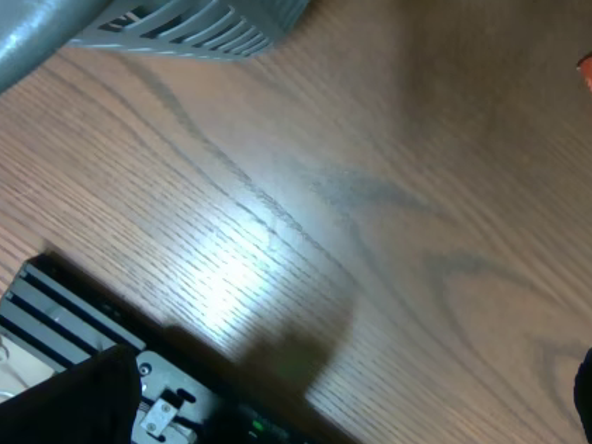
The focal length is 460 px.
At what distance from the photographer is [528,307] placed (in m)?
0.326

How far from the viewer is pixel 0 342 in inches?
15.27

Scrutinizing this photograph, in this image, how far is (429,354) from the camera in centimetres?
34.4

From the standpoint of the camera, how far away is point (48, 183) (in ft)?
1.182

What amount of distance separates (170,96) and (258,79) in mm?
63

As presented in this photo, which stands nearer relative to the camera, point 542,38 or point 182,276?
point 542,38

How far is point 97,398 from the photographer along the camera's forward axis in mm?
88

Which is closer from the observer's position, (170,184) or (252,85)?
(252,85)

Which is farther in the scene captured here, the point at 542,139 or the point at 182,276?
the point at 182,276

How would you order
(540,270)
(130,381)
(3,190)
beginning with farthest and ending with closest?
(3,190), (540,270), (130,381)

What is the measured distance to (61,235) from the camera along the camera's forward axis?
1.203 feet

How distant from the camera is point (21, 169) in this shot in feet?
1.184

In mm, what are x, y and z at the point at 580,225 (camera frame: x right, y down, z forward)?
(208, 3, 309)

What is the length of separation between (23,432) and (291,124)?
0.904ft

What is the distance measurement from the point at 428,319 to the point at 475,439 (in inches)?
4.32

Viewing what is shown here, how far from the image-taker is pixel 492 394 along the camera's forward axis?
343 millimetres

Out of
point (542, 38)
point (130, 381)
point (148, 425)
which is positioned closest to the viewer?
point (130, 381)

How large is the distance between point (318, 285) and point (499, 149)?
0.544ft

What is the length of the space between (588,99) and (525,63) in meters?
0.052

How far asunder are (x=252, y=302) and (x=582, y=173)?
0.858 feet

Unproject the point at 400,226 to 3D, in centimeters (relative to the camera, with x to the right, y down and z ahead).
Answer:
(7.7, 0.4, 32.8)

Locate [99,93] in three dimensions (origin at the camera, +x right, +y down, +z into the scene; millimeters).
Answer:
(-138, -92, 342)

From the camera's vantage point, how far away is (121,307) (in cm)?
37.1
